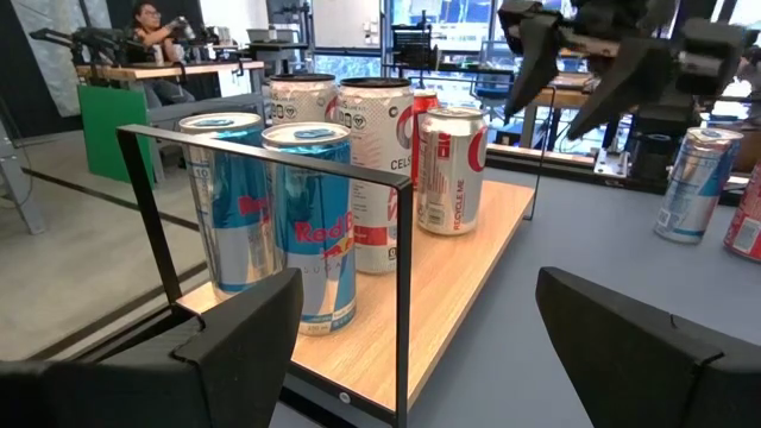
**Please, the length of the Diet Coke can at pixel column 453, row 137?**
Roughly 4.9 in.

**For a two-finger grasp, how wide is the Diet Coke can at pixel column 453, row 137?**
Roughly 2.3 in.

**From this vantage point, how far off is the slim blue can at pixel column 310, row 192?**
Roughly 8.6 in.

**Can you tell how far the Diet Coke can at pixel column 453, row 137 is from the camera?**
Roughly 13.8 in.

